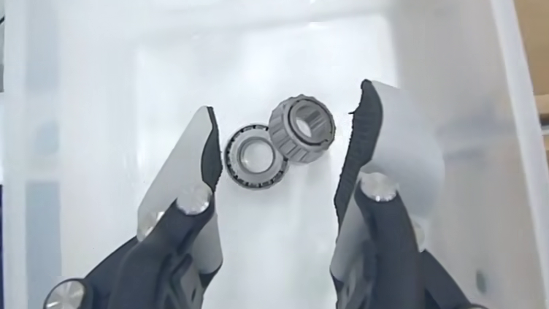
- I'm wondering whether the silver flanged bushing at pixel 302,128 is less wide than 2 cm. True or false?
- False
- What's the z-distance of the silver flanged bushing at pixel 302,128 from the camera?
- ~19.1 cm
